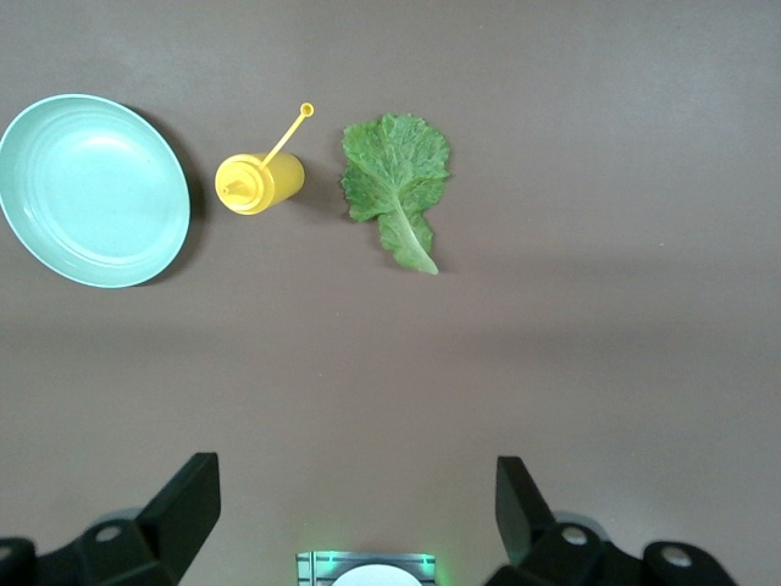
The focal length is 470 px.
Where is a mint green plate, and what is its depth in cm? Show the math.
Location: (95, 200)
Edge pixels: (95, 97), (95, 286)
Apparent size = 286 - 97 = 189 px
Real size ≈ 20.0 cm
Depth = focal length · real size / apparent size = 470 · 20.0 / 189 = 49.7 cm
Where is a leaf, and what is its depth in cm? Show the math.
Location: (397, 155)
Edge pixels: (389, 250), (398, 115)
Apparent size = √((398 - 389)² + (250 - 115)²) = 135 px
Real size ≈ 13.9 cm
Depth = focal length · real size / apparent size = 470 · 13.9 / 135 = 48.4 cm
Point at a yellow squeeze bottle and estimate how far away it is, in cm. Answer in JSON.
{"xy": [250, 182], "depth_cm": 36.6}
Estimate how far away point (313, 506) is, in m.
0.632
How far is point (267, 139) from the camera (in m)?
0.499
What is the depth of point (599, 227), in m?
0.524
